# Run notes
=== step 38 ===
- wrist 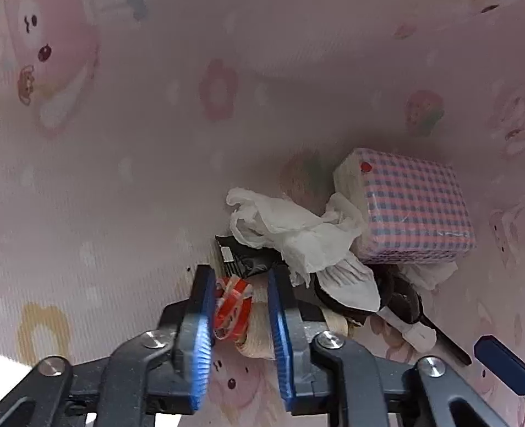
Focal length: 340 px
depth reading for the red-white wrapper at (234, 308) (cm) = 12.6
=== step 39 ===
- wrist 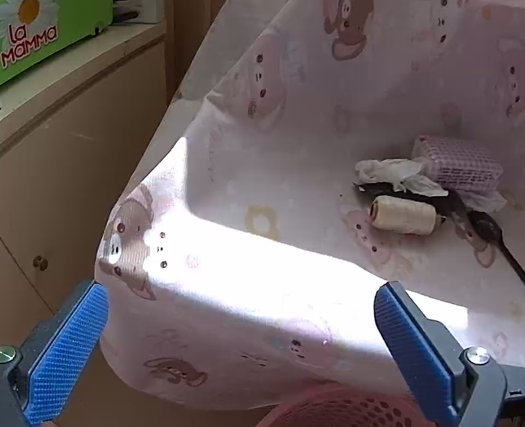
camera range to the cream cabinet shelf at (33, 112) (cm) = 30.2
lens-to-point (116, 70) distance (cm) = 43.6
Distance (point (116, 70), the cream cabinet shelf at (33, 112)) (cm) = 17.2
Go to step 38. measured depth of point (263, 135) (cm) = 16.1
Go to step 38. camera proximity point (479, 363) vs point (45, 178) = point (45, 178)
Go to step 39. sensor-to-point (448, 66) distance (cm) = 25.8
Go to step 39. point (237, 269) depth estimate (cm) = 20.3
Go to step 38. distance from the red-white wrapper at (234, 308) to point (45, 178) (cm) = 9.1
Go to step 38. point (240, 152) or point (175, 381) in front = point (175, 381)
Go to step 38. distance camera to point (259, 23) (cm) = 12.6
